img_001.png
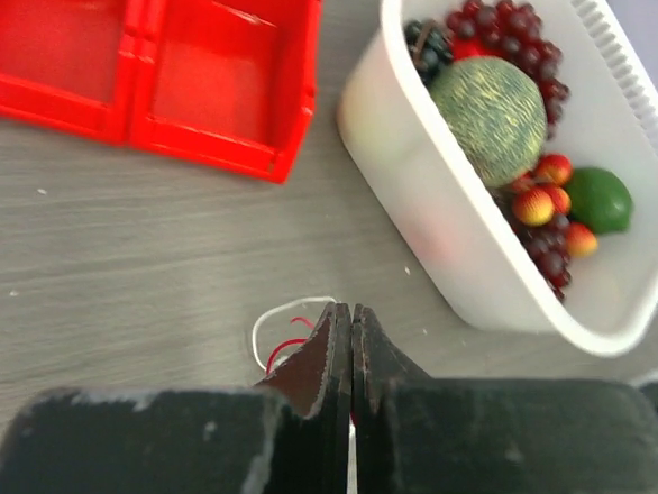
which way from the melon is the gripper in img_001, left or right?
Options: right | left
left
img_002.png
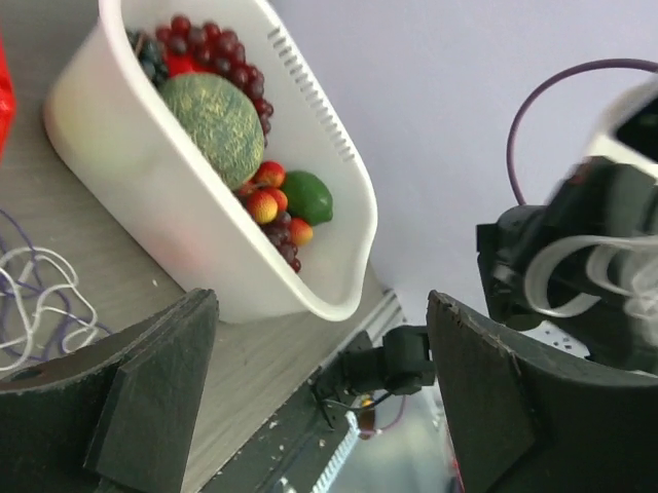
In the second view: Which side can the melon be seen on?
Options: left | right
left
